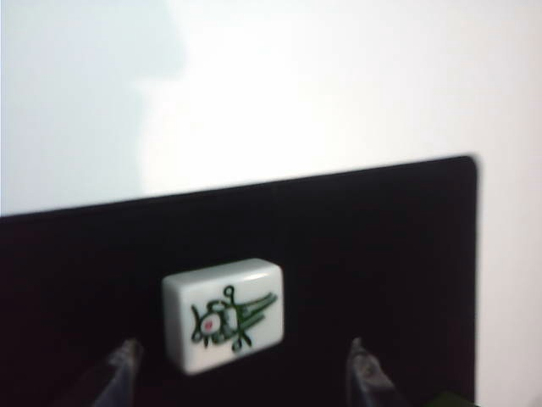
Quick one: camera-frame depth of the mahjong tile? The photo places the mahjong tile at a depth of 14.4 centimetres.
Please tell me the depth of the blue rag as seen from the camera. I don't see a blue rag.
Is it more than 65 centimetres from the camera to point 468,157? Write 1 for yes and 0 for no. 0
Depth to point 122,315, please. In camera coordinates, point 122,315 has a depth of 14.6 centimetres.
